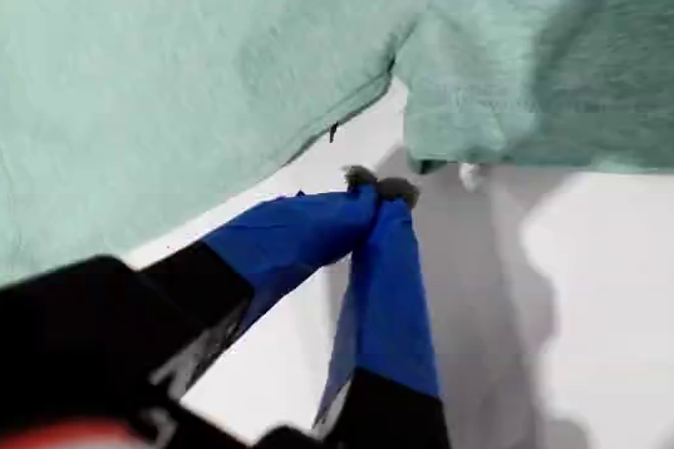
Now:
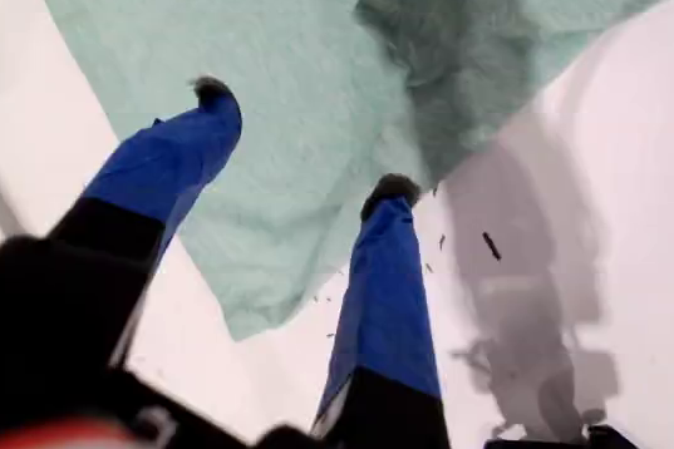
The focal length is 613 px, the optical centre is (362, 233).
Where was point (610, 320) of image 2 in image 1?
[542, 370]
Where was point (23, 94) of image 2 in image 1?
out of view
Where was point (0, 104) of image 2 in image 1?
out of view
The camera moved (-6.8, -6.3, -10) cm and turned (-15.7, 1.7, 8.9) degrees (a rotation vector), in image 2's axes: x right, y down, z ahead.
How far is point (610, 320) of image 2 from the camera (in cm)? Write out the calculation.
In image 1: (542, 370)
Lens distortion: small
Corrected for the turn = (542, 370) rotated by (15.7, -1.7, -8.9) degrees = (525, 173)
Parallax in y = 173 - 320 = -147 px
Pixels from centre = 173 - 233 = -60 px
Depth = (focal length × move down - pixels from centre × move ahead) / parallax = (613 × (-6.3) - (-60) × (-10)) / (-147) = (-3861.9 - 600) / (-147) = -4461.9 / (-147) = 30.4 cm
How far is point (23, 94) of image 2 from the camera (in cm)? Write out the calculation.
In image 1: out of view, so can't triangulate
Depth by eye ≈ 37.2 cm
